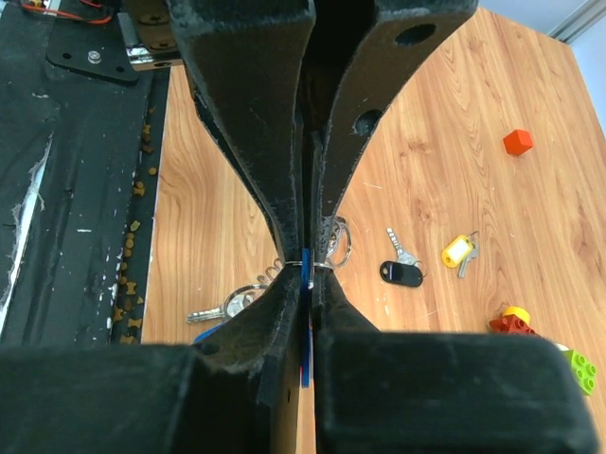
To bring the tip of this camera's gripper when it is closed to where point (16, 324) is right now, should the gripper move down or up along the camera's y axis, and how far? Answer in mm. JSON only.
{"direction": "down", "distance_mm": 46}

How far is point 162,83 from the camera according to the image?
1.245ft

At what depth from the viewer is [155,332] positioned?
30.2cm

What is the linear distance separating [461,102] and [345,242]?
299mm

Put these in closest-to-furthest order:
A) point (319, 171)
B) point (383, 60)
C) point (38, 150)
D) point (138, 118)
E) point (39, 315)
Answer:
1. point (383, 60)
2. point (319, 171)
3. point (39, 315)
4. point (38, 150)
5. point (138, 118)

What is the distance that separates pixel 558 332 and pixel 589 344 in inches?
2.07

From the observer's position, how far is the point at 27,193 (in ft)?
0.980

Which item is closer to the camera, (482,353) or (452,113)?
(482,353)

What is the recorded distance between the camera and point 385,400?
1.22 inches

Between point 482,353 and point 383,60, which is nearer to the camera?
point 482,353

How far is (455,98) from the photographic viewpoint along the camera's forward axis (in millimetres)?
541

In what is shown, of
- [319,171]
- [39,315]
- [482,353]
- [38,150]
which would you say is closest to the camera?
[482,353]

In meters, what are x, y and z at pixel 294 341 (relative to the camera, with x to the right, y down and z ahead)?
(-0.002, 0.026, 0.092)

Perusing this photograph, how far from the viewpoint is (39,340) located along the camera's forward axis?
0.273 meters

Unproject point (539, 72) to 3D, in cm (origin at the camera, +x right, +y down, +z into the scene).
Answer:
(40.0, -26.2, 65.9)

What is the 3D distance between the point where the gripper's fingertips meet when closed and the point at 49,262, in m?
0.228

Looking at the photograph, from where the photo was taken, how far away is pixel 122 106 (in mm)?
353

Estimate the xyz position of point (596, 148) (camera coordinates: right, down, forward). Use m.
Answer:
(0.485, -0.131, 0.640)

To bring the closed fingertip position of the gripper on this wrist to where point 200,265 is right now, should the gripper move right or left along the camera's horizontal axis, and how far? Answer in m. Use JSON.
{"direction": "left", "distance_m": 0.084}

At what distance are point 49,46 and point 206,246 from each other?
8.26 inches

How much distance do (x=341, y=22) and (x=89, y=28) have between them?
37.0 centimetres

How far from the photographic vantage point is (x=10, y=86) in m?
0.322

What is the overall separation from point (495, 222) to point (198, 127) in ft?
1.170

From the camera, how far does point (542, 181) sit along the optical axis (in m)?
0.549

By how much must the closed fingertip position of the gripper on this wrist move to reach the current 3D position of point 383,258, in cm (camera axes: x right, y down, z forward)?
(7.7, 1.4, 24.9)

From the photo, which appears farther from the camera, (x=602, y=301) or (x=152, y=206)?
(x=602, y=301)
